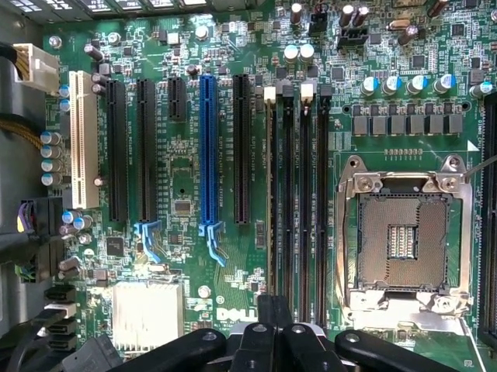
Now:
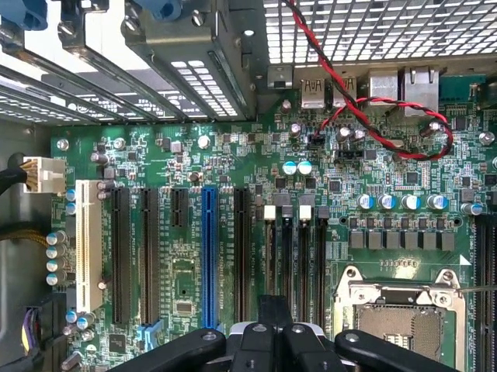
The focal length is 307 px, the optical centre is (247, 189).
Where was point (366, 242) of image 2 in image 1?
[371, 128]
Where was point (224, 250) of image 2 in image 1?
[223, 145]
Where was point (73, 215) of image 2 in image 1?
[67, 112]
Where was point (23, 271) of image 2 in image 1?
[17, 168]
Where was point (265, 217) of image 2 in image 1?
[265, 100]
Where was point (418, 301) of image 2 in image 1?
[423, 189]
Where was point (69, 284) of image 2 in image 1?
[65, 187]
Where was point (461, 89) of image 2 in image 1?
out of view
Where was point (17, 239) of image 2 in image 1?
[10, 133]
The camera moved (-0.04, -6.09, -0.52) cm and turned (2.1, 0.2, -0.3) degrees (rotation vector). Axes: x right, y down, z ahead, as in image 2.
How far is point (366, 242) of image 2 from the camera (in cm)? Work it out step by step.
Match in image 1: (371, 128)
Lens distortion: small
Without the rotation = (371, 128) rotated by (-2.1, -0.2, 0.3) degrees = (369, 140)
Disparity in y = 140 - 242 = -102 px
Pixels from centre = 140 - 189 = -49 px
Depth = (focal length * move down - pixels from centre * move ahead) / disparity = (307 * (-6.09) - (-49) * (-0.52)) / (-102) = (-1869.63 - 25.48) / (-102) = -1895.11 / (-102) = 18.6 cm
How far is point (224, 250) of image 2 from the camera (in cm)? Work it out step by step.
Match in image 1: (223, 145)
Lens distortion: small
Without the rotation = (223, 145) rotated by (-2.1, -0.2, 0.3) degrees = (222, 156)
Disparity in y = 156 - 250 = -94 px
Pixels from centre = 156 - 189 = -33 px
Depth = (focal length * move down - pixels from centre * move ahead) / disparity = (307 * (-6.09) - (-33) * (-0.52)) / (-94) = (-1869.63 - 17.16) / (-94) = -1886.79 / (-94) = 20.1 cm
